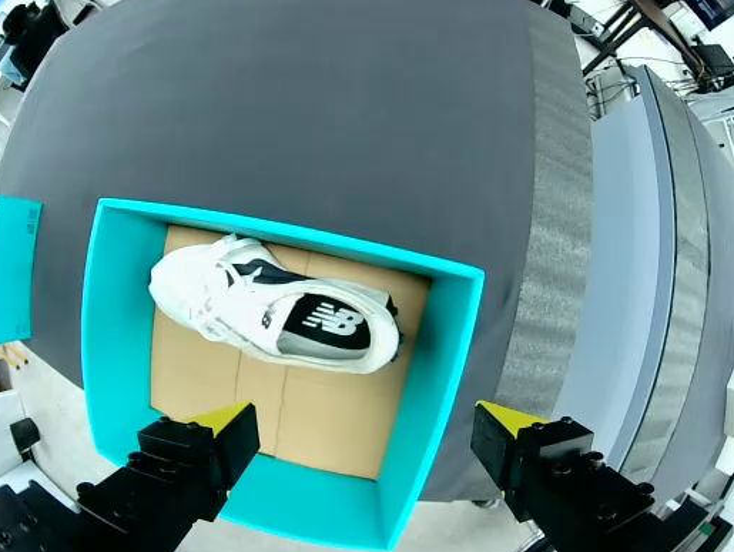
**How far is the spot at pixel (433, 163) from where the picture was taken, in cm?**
35.9

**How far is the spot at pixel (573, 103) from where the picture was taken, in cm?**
37.1

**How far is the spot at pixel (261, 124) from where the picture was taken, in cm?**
35.3

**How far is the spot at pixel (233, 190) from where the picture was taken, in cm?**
35.1

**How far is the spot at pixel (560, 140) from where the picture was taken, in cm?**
36.8

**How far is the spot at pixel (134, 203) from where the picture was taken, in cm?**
21.0

